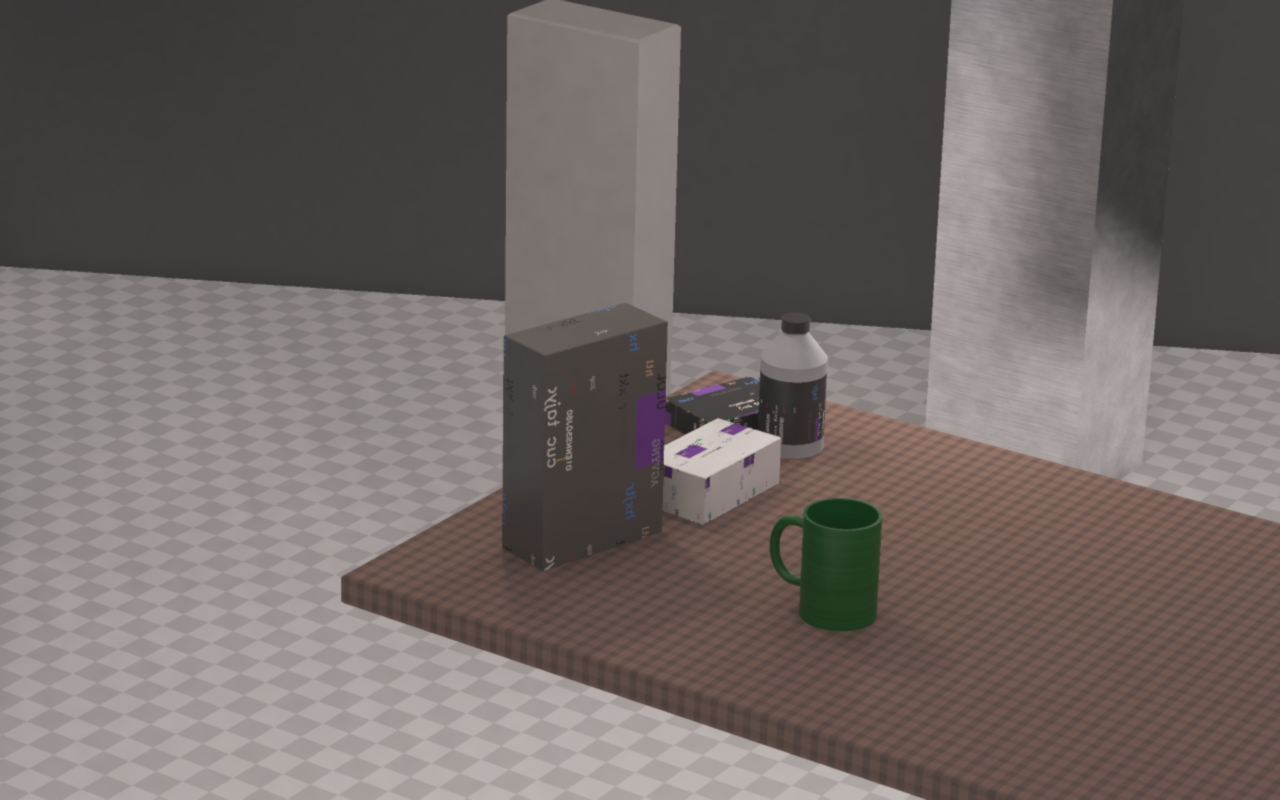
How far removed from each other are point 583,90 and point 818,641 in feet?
5.706

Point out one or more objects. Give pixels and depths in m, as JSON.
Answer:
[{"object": "mug", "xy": [835, 562], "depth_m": 2.978}, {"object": "bottle", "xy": [793, 389], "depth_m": 3.344}]

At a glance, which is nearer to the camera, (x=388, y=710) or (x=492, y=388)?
(x=388, y=710)

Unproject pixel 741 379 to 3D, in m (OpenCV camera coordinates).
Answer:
(0.110, -0.022, 3.498)

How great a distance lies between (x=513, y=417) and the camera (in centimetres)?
308.6

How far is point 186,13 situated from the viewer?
6122mm

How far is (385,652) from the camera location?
4.875 meters

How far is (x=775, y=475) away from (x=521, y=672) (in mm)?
1589

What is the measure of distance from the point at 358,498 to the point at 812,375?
215.7 cm

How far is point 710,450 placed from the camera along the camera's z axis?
3.259 metres

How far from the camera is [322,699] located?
473.2cm

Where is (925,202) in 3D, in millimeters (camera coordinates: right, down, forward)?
(537, -371, 6071)

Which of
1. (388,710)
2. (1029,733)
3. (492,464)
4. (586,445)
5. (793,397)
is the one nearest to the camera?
(1029,733)

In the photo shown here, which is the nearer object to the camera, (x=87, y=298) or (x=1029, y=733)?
(x=1029, y=733)

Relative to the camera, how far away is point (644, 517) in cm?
317.5

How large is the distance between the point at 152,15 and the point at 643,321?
3230 mm

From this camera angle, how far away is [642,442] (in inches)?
123.64

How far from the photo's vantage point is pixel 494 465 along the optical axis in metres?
5.530
